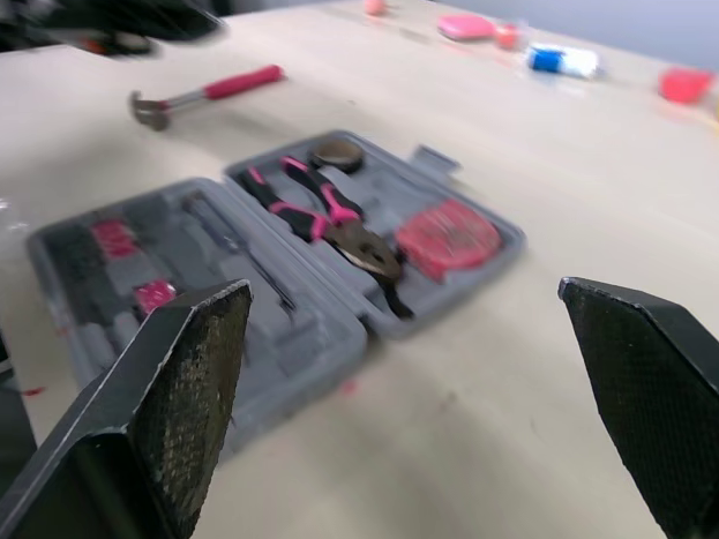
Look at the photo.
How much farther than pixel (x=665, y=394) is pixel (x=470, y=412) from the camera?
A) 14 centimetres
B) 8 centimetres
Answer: A) 14 centimetres
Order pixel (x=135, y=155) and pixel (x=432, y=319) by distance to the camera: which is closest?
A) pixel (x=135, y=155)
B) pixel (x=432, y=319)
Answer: B) pixel (x=432, y=319)
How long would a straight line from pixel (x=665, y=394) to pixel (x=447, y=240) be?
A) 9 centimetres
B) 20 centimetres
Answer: B) 20 centimetres
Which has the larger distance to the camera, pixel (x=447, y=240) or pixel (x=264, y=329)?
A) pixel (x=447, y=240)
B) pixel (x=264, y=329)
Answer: A) pixel (x=447, y=240)
